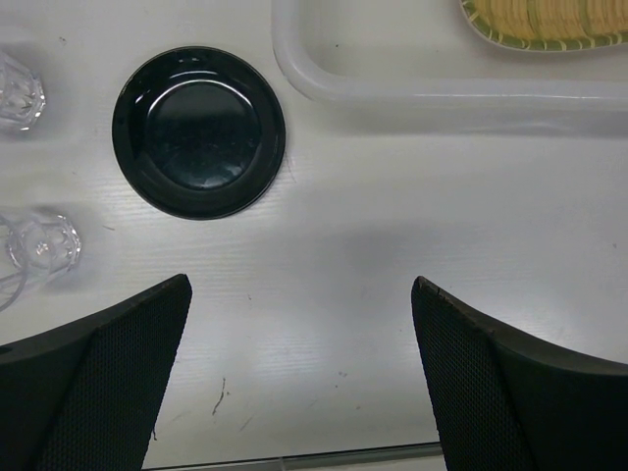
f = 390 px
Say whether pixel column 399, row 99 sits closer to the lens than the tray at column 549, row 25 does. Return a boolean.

true

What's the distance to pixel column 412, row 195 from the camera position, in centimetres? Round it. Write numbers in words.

thirty-seven centimetres

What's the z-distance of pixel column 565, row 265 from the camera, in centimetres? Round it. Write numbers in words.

thirty-nine centimetres

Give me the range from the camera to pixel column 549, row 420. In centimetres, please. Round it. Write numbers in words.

six centimetres

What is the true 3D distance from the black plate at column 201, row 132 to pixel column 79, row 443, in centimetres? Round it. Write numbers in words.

thirty-one centimetres

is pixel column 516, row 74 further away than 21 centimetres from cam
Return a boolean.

true

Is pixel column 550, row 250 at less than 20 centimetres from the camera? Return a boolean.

false

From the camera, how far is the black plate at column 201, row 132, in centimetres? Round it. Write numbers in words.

thirty-five centimetres

